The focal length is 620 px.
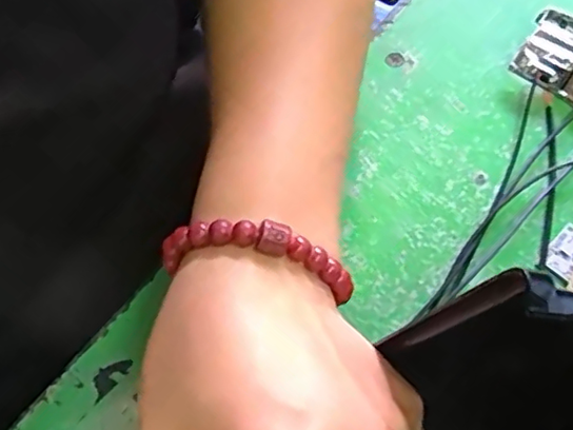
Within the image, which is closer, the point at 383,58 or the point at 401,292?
the point at 401,292

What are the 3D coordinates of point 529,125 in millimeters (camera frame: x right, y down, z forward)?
(114, -42, 288)

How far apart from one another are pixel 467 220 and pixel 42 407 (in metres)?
0.190

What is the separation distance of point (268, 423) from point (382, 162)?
0.161 meters

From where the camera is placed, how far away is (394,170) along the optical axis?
0.284 meters

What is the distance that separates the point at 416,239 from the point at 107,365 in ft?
0.453

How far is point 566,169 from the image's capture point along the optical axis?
26.9cm

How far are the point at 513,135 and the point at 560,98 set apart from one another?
31 mm

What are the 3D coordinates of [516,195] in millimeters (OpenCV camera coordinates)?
(102, -9, 270)

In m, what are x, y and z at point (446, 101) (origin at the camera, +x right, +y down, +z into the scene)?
(0.078, -0.055, 0.298)

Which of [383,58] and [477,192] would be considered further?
[383,58]

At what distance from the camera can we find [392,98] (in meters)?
0.304

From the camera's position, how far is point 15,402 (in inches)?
11.51

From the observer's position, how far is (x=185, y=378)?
0.561 feet

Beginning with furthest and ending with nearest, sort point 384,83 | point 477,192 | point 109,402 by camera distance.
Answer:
point 384,83
point 477,192
point 109,402

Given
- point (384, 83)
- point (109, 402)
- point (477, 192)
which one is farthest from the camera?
point (384, 83)

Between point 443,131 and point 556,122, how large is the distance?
0.173ft

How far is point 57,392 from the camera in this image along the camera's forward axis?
25.2cm

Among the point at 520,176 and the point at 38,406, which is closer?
the point at 38,406

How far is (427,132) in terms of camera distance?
0.960ft

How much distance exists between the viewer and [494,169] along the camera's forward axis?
0.912ft

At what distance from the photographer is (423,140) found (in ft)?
0.953
